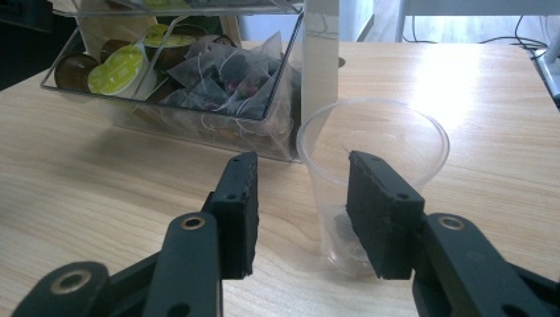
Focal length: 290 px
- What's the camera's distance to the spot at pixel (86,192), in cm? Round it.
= 28
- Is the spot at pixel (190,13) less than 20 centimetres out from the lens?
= Nope.
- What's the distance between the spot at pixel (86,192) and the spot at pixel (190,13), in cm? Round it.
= 19
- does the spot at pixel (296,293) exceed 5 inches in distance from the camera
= Yep.
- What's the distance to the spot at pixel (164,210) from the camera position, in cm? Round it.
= 25
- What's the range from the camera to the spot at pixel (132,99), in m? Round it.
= 0.24
